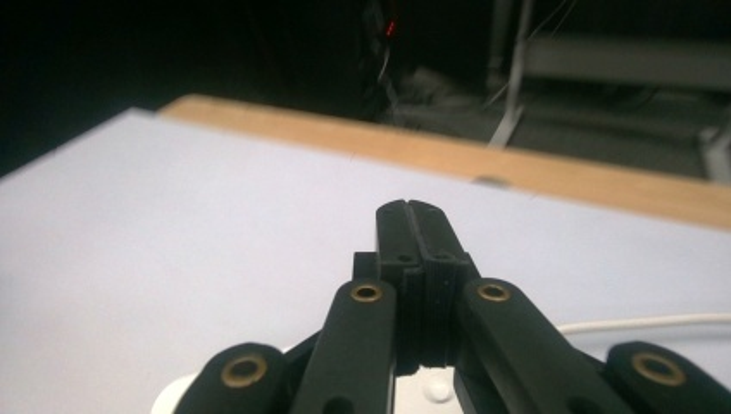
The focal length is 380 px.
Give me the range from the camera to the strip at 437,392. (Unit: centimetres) 20.4 cm
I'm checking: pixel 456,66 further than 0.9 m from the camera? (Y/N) Y
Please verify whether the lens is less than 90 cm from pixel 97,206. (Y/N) Y
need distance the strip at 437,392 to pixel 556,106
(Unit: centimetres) 203.5 cm
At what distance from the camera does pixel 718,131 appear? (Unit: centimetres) 161.3 cm
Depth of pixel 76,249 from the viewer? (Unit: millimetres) 355 mm
